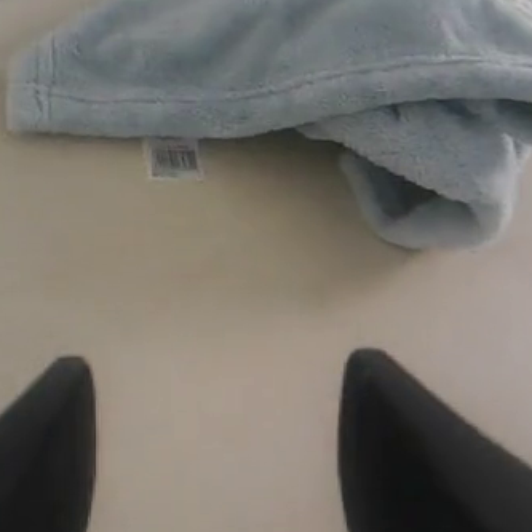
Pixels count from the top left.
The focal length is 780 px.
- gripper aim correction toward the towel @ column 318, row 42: Right: 46 mm; up: 27 mm.
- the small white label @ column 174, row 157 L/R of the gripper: Left.
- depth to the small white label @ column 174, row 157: 397 mm.
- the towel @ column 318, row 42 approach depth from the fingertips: 284 mm.
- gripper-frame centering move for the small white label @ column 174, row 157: Left: 24 mm; down: 30 mm.
